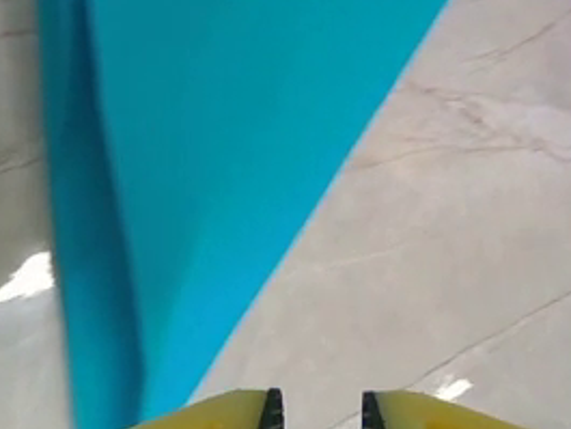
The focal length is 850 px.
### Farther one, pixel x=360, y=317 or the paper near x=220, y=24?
Pixel x=360, y=317 is further.

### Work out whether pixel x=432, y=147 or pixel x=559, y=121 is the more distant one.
Pixel x=559, y=121 lies farther out.

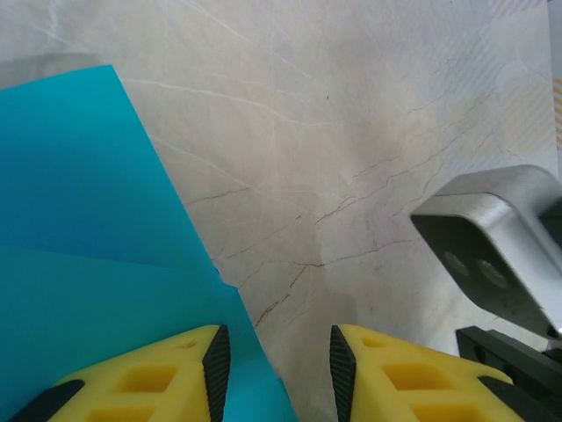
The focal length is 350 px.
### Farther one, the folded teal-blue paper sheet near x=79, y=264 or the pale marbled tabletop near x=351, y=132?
The pale marbled tabletop is further.

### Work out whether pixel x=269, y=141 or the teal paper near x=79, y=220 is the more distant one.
Pixel x=269, y=141 lies farther out.

